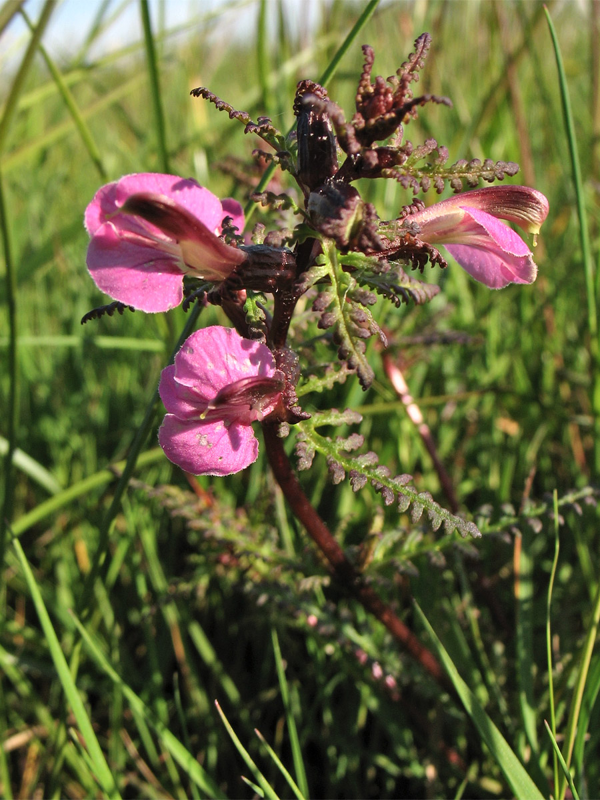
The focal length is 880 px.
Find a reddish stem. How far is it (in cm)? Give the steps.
Position in the image: (339, 556)
Edges: (263, 424), (445, 688)
Apparent span = sqrt((445 - 263)^2 + (688 - 424)^2) = 321 px
Actual span: about 4.8 cm
Distance = focal length * actual span / apparent span = 880 * 4.8 / 321 = 13.2 cm
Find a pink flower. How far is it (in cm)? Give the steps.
Position in the image: (157, 237)
Edges: (88, 249), (243, 223)
Apparent span = sqrt((243 - 88)^2 + (249 - 223)^2) = 157 px
Actual span: about 1.9 cm
Distance = focal length * actual span / apparent span = 880 * 1.9 / 157 = 10.6 cm
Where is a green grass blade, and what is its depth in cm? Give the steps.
Position in the image: (575, 179)
Edges: (544, 7), (595, 337)
Apparent span = sqrt((595 - 544)^2 + (337 - 7)^2) = 334 px
Actual span: about 5.8 cm
Distance = focal length * actual span / apparent span = 880 * 5.8 / 334 = 15.3 cm
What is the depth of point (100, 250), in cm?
10.7
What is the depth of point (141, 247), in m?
0.108
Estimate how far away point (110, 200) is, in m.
0.107
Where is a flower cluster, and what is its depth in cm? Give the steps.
Position in the image: (335, 217)
Edges: (161, 377), (504, 163)
Apparent span = sqrt((504 - 161)^2 + (377 - 163)^2) = 404 px
Actual span: about 5.0 cm
Distance = focal length * actual span / apparent span = 880 * 5.0 / 404 = 10.9 cm
